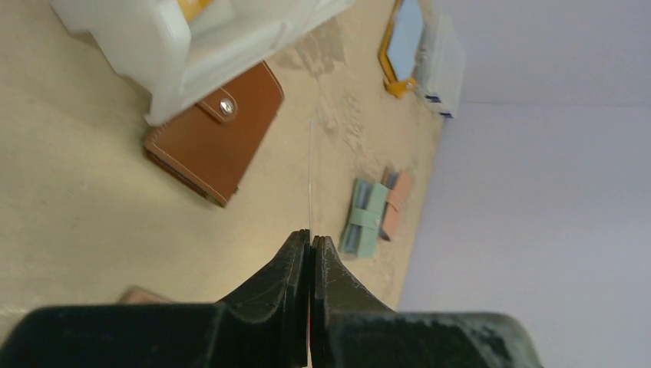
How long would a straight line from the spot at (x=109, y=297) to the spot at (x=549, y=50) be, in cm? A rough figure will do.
77 centimetres

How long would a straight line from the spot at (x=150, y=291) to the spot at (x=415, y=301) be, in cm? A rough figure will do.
66 centimetres

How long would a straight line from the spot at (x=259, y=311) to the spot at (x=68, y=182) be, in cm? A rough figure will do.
16 centimetres

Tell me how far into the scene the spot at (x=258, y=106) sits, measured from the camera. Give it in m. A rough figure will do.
0.25 metres

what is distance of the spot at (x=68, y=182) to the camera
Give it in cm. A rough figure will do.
17 centimetres

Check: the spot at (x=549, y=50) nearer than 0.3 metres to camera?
No

